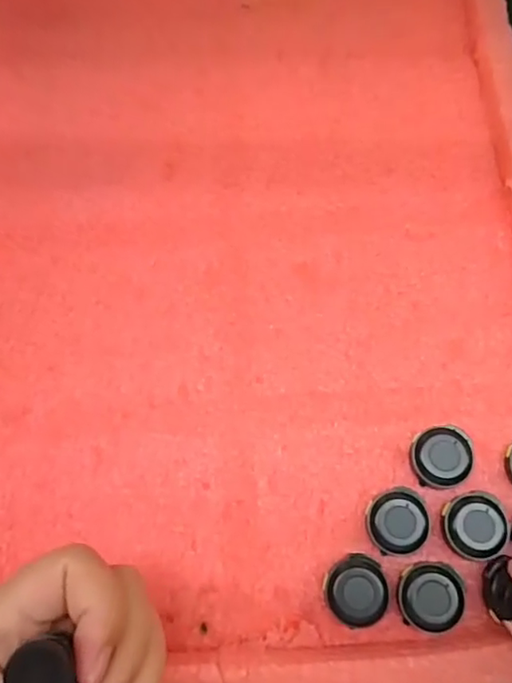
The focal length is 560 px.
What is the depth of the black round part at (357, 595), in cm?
26.0
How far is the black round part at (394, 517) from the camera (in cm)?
26.7
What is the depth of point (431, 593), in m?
0.25
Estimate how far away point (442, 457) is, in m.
0.27
